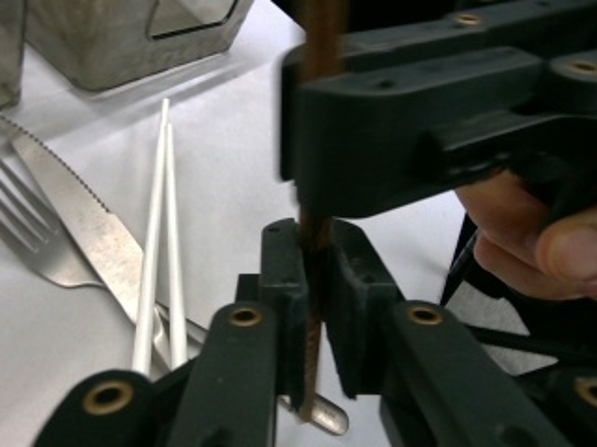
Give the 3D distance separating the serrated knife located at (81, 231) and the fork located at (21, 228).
2.3 centimeters
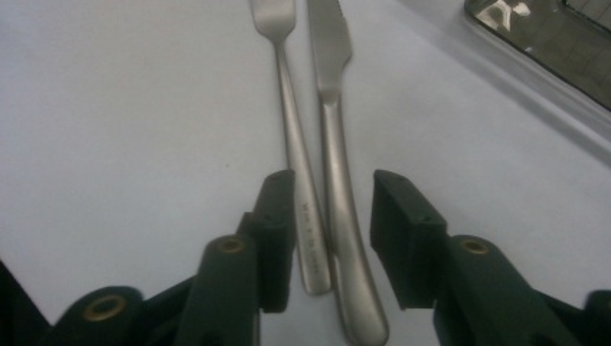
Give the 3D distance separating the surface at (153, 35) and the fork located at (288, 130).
9.5 centimeters
